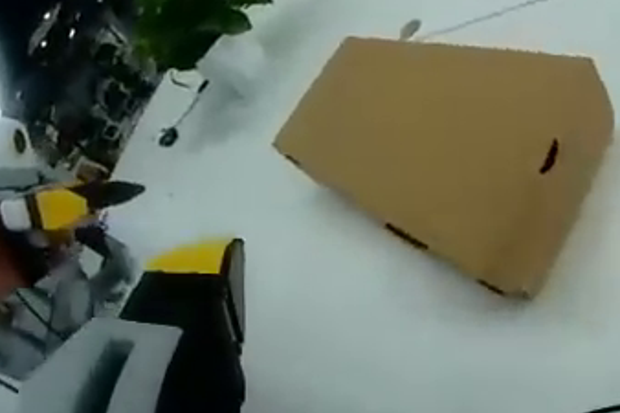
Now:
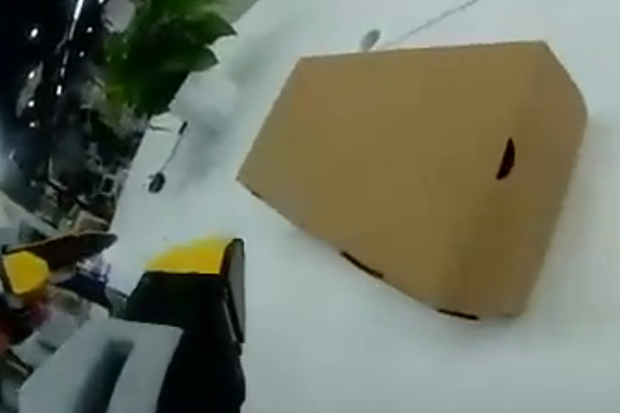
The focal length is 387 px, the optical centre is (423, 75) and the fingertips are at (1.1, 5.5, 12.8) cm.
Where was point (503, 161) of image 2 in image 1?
[547, 157]
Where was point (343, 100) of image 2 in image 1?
[393, 84]
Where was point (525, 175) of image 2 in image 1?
[560, 173]
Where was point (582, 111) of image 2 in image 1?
[611, 123]
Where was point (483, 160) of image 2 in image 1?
[527, 156]
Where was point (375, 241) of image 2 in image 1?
[417, 217]
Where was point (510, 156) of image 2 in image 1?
[553, 155]
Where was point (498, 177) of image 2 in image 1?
[541, 171]
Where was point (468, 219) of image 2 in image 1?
[512, 204]
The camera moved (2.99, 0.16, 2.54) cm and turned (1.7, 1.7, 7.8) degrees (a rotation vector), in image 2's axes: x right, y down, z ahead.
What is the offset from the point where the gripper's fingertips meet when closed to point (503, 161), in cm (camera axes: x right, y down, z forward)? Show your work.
In image 1: (547, 157)
Lens distortion: too large to triangulate
Depth by eye ≈ 18.3 cm
Right of the camera ≈ 3.9 cm
Down from the camera ≈ 4.2 cm
From the fingertips = (right, down, depth) - fingertips = (3.9, 4.2, 18.3) - (1.1, 5.5, 12.8) = (2.8, -1.3, 5.5) cm
If I closed now, would that point be between the fingertips? no
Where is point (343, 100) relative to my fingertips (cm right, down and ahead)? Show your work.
In image 1: (393, 84)
Lens distortion: small
Without the rotation = (393, 84) rotated by (-1.7, -1.7, -7.8) degrees = (384, 100)
Parallax in x = 384 - 343 = 41 px
Pixels from centre = 384 - 423 = -39 px
Depth = (focal length · move right - pixels from centre · move ahead) / parallax = (387 · 2.99 - (-39) · 2.54) / 41 = (1157.13 - (-99.06)) / 41 = 1256.19 / 41 = 30.6 cm
Right of the camera = (x - centre x) · depth / focal length = (343 - 423) · 30.6 / 387 = -6.3 cm
Down from the camera = (y - centre y) · depth / focal length = (100 - 75) · 30.6 / 387 = 2.0 cm
From the fingertips = (right, down, depth) - fingertips = (-6.3, 2.0, 30.6) - (1.1, 5.5, 12.8) = (-7.4, -3.5, 17.8) cm
If I closed now, would that point be between the fingertips? no
